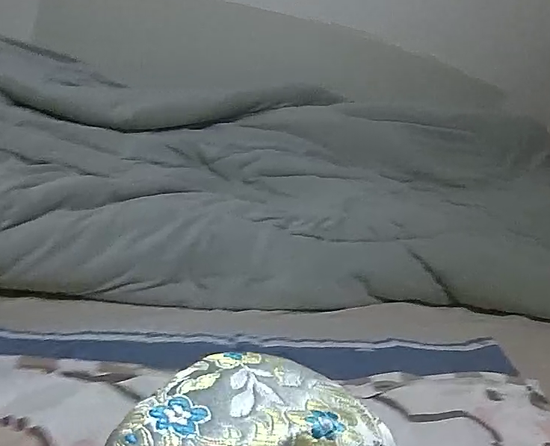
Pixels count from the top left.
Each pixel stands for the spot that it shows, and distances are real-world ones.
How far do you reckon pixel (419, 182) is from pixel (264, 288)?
18.8 inches
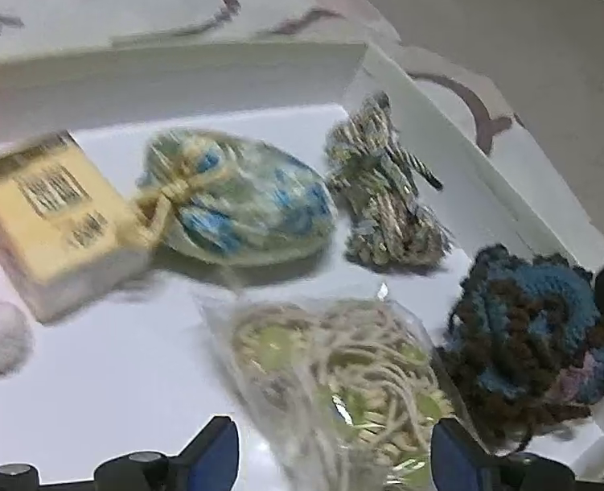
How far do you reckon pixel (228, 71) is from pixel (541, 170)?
8.6 inches
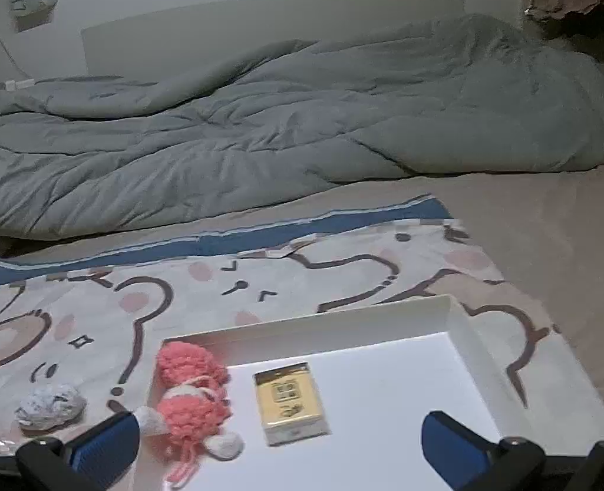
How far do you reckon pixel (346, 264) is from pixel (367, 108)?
16.6 inches
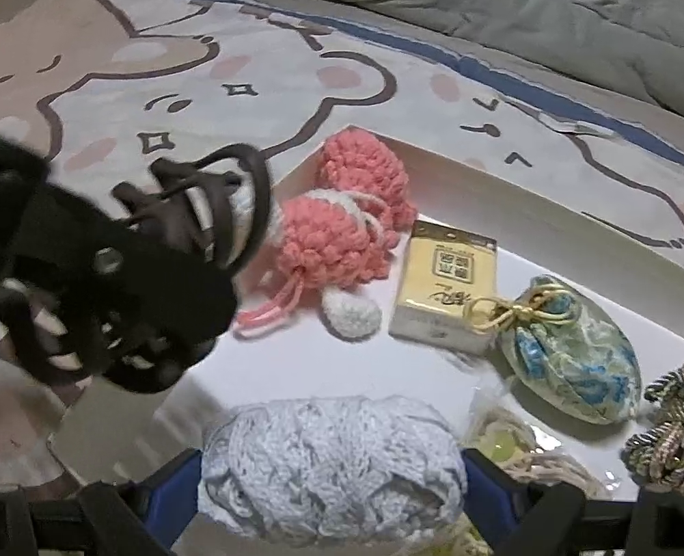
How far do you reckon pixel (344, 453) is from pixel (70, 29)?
24.9 inches
